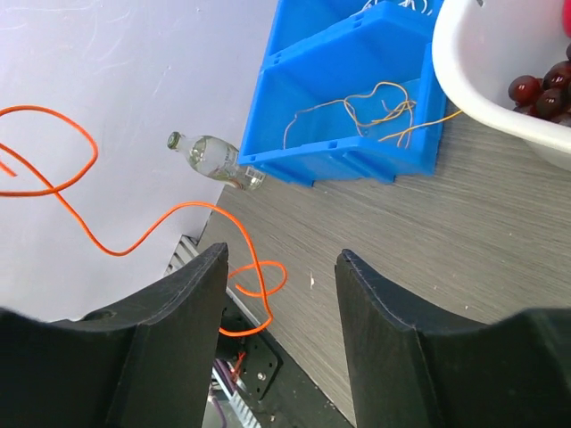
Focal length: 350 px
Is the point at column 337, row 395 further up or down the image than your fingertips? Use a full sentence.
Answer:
In the image, the point at column 337, row 395 appears further down.
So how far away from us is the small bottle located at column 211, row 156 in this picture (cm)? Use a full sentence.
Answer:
In camera coordinates, the small bottle located at column 211, row 156 has a depth of 54.1cm.
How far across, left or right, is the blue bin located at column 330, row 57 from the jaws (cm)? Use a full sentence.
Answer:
I need to move sideways to line up with the blue bin located at column 330, row 57, and the move is 5.5cm to the right.
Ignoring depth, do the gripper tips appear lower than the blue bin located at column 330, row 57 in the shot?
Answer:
Yes.
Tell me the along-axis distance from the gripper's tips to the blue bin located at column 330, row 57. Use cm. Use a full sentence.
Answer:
Moving straight along its axis, the tool tip reaches the level of the blue bin located at column 330, row 57 after 34.3cm.
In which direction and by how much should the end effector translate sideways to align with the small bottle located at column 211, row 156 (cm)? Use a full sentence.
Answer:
In the left-right direction, the small bottle located at column 211, row 156 is displaced from the claw by 11.6cm to the left.
